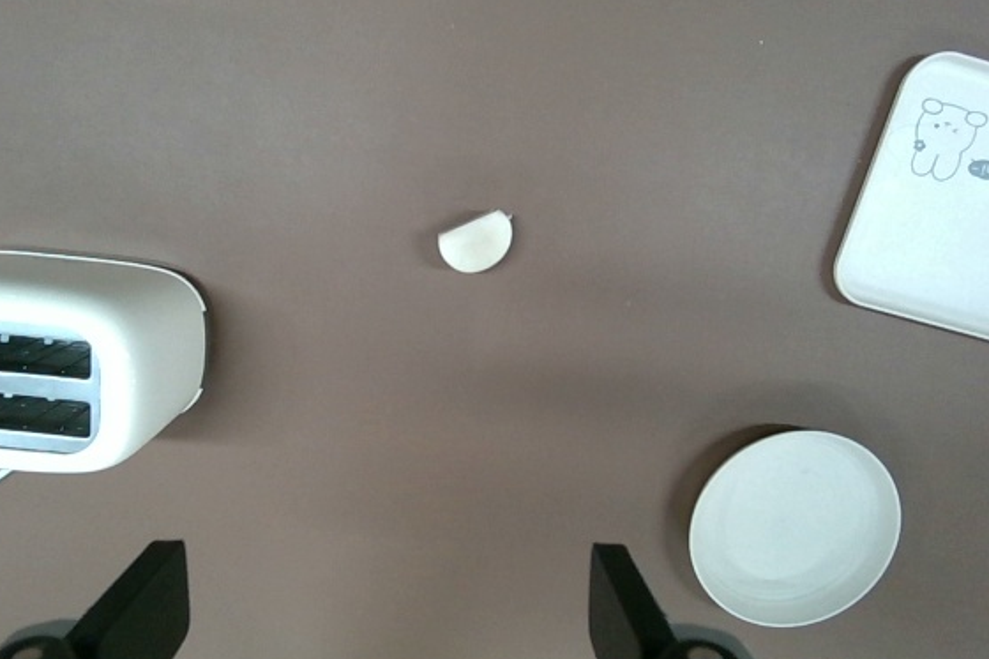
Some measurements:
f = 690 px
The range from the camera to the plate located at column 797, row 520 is 656 mm.
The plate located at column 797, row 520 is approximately 200 mm in width.
